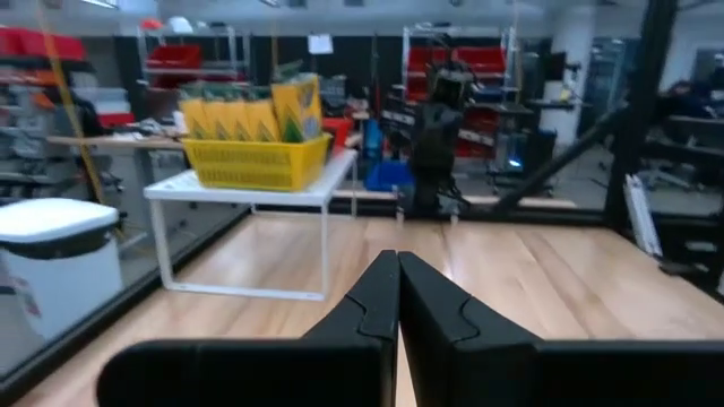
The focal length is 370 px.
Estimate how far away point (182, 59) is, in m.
3.995
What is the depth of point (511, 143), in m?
3.492
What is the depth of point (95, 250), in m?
1.388
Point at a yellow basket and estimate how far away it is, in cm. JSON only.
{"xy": [234, 164], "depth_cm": 42.2}
